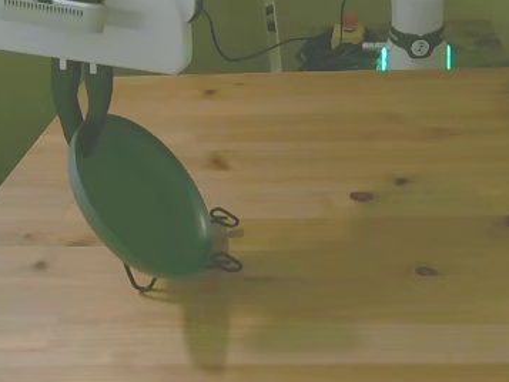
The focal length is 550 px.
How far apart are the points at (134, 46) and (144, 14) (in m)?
0.030
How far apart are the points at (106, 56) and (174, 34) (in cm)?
6.7
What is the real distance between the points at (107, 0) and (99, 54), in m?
0.050
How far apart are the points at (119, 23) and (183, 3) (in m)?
0.059
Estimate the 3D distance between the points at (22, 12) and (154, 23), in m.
0.116
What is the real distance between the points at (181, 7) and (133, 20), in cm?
4.4
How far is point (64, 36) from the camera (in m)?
0.495
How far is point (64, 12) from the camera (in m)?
0.489
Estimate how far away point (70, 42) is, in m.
0.497
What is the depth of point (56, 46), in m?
0.499
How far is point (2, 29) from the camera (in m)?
0.493
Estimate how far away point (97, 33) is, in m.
0.494
